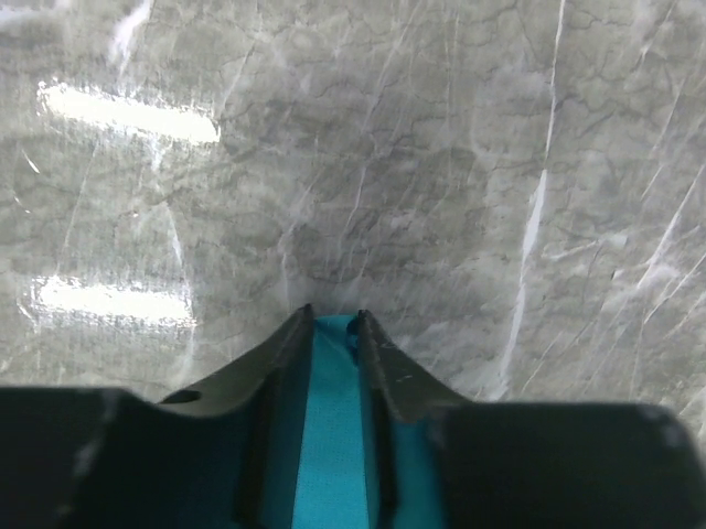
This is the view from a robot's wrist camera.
camera depth of the spot at (691,153) = 16.4 centimetres
camera depth of the spot at (487,38) = 13.7 centimetres
camera depth of the spot at (68,168) = 12.6 centimetres
